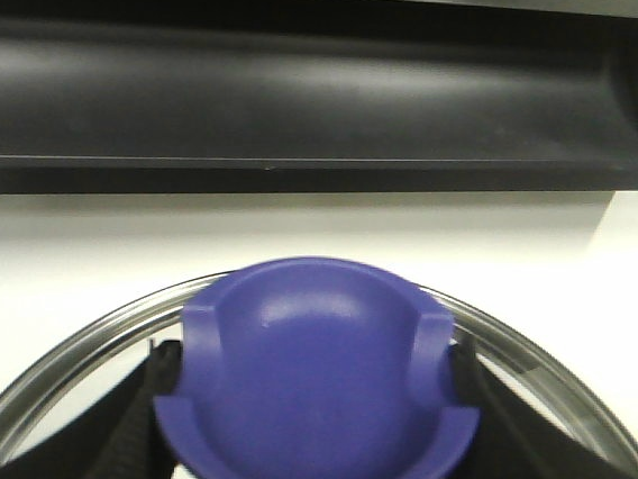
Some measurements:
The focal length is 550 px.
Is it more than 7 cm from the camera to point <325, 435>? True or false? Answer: True.
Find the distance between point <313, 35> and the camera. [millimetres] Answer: Approx. 367 mm.
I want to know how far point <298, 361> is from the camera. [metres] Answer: Approx. 0.117 m.
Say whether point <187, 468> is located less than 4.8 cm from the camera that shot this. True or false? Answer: False.
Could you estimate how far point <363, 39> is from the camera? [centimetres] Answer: Approx. 37.6 cm.
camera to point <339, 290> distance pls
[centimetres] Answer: Approx. 12.8 cm.
